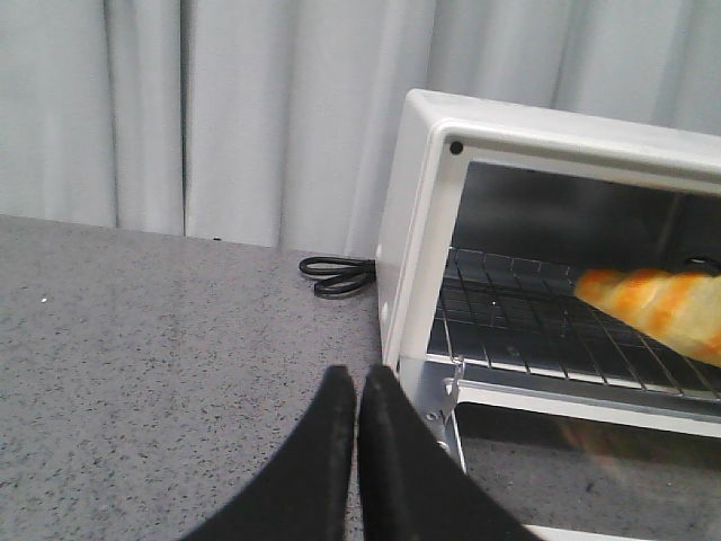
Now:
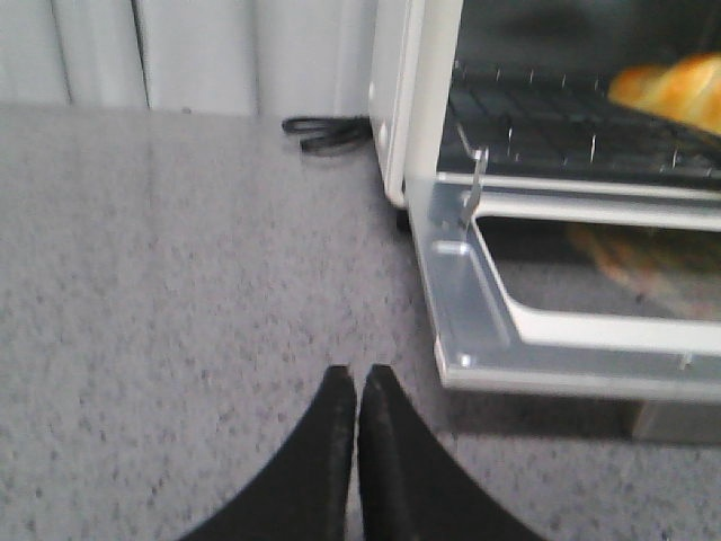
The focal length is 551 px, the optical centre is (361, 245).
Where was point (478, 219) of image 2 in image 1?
[457, 406]
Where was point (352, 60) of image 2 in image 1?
[365, 208]
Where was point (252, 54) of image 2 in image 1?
[280, 196]
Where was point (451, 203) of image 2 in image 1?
[435, 391]
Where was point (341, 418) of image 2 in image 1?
on the gripper
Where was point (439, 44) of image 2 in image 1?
[433, 264]
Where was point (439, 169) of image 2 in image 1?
[429, 351]
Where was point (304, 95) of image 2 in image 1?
[321, 232]
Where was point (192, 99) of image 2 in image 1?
[222, 229]
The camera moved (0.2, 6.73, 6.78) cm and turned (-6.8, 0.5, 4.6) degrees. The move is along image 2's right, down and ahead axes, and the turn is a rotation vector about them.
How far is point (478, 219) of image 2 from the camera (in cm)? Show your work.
Match in image 1: (457, 406)
Lens distortion: small
Without the rotation = (457, 406) rotated by (6.8, -0.5, -4.6) degrees = (459, 329)
Shift in y = 329 − 219 = 110 px
Pixels from centre = 329 − 245 = 84 px
Depth = (focal length × move down − pixels from centre × move ahead) / shift = (551 × 6.73 − 84 × 6.78) / 110 = (3708.23 − 569.52) / 110 = 3138.71 / 110 = 28.5 cm
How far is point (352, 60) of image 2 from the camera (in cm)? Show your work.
Match in image 1: (365, 208)
Lens distortion: small
Without the rotation = (365, 208) rotated by (6.8, -0.5, -4.6) degrees = (355, 142)
Shift in y = 142 − 60 = 82 px
Pixels from centre = 142 − 245 = -103 px
Depth = (focal length × move down − pixels from centre × move ahead) / shift = (551 × 6.73 − (-103) × 6.78) / 82 = (3708.23 − (-698.34)) / 82 = 4406.57 / 82 = 53.7 cm
